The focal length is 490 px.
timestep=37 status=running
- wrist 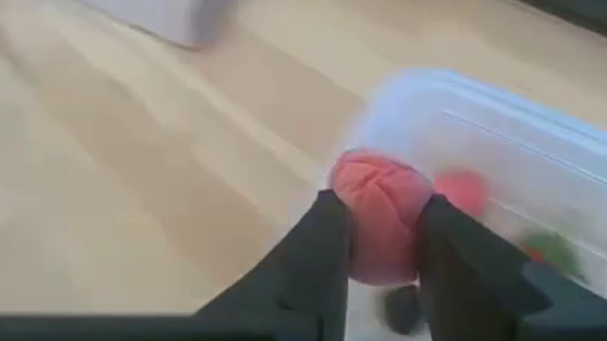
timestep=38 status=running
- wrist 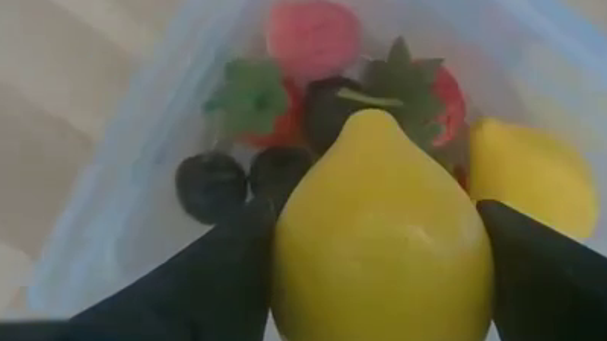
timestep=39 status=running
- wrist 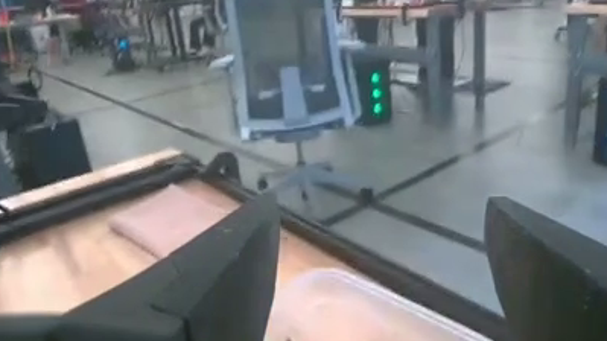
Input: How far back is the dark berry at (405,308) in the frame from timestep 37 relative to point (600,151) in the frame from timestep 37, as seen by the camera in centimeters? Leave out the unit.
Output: 7.3
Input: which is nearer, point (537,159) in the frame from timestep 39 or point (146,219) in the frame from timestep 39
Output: point (146,219) in the frame from timestep 39
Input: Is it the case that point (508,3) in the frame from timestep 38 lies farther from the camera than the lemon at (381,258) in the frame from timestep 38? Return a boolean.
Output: true
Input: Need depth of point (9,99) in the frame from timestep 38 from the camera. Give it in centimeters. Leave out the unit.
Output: 17.3
